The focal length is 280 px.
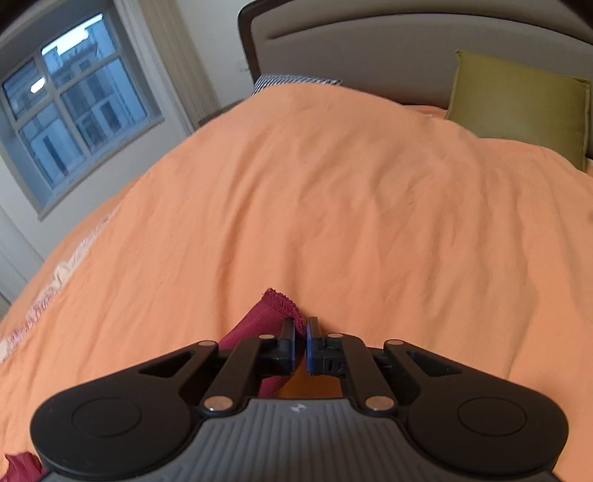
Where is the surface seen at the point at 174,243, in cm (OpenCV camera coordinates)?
(-16.9, -1.7, 33.9)

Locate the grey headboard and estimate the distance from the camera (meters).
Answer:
(407,48), 0.617 meters

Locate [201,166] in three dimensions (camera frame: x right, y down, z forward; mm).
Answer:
(-166, -148, 416)

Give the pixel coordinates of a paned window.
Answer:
[74, 108]

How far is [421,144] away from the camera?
0.953 ft

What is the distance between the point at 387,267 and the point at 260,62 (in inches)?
56.71

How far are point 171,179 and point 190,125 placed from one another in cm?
199.3

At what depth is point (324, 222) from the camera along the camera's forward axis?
25.1 centimetres

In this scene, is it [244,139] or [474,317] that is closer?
[474,317]

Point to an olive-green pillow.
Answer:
(519, 104)

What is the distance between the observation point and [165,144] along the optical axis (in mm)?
2070

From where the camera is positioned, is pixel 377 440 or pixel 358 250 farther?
pixel 358 250

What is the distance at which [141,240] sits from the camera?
1.285ft

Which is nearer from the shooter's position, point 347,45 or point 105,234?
point 105,234

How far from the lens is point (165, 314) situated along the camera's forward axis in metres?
0.281

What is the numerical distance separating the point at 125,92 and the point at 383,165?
3.054 meters

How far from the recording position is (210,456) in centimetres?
3.9

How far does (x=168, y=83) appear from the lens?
1.767 metres

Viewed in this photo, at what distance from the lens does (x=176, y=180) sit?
439 mm

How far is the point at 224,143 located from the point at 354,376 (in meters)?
0.436
